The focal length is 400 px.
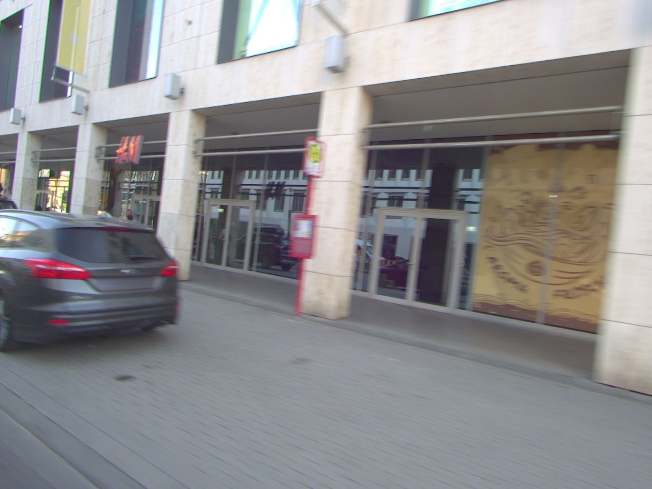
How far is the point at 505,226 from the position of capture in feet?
29.4

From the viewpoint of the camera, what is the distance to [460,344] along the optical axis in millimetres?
6586

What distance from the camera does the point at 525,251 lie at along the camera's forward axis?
343 inches

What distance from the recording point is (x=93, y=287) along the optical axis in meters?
4.23

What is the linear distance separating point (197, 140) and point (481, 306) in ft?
26.6

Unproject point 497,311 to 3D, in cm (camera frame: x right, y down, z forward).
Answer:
(388, 146, 893)

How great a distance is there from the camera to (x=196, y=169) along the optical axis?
1067 centimetres

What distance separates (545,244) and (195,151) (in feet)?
28.3

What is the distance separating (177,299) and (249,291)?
16.9ft

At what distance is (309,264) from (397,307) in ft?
11.0

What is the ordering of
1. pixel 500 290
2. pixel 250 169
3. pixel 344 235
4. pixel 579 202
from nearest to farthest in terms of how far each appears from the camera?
pixel 344 235, pixel 579 202, pixel 500 290, pixel 250 169

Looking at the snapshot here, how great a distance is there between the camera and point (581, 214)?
8146mm

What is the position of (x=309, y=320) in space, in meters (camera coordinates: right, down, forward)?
(-0.30, 1.37, 7.47)

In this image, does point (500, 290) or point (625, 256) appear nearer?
point (625, 256)

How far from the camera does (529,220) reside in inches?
343

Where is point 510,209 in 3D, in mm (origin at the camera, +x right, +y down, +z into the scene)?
(4143, -763, 8927)

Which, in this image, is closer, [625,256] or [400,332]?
[625,256]

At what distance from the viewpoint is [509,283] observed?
8834 millimetres

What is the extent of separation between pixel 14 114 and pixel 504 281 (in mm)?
18320

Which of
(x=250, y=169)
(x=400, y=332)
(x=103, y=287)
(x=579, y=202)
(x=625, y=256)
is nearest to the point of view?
(x=103, y=287)

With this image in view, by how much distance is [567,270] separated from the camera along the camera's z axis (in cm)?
823

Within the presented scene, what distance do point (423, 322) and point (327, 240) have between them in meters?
2.64

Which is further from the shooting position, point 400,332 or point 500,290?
point 500,290
